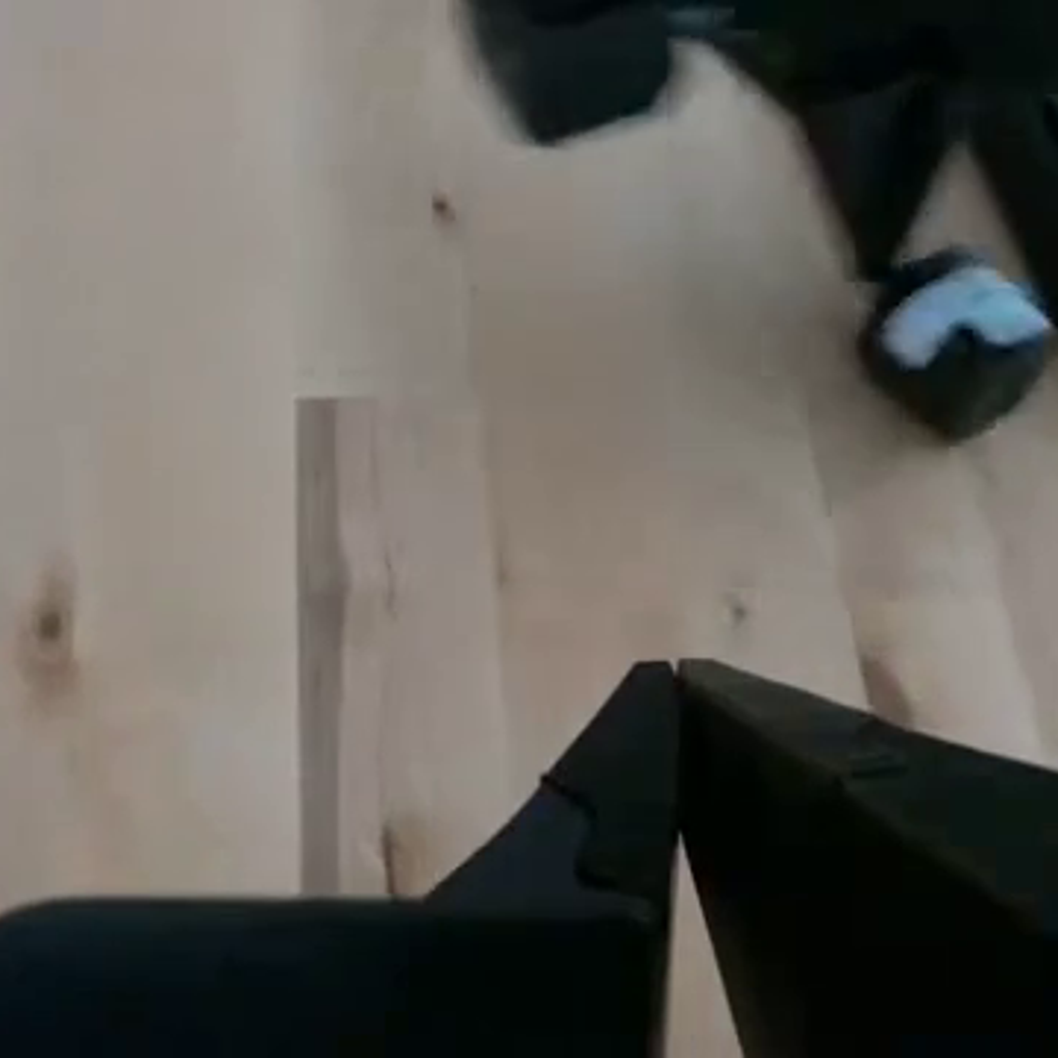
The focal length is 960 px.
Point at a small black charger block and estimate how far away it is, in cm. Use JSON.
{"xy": [956, 339], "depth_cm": 24.8}
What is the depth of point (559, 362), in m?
0.248
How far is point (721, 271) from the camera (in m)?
0.270
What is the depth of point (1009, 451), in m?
0.267
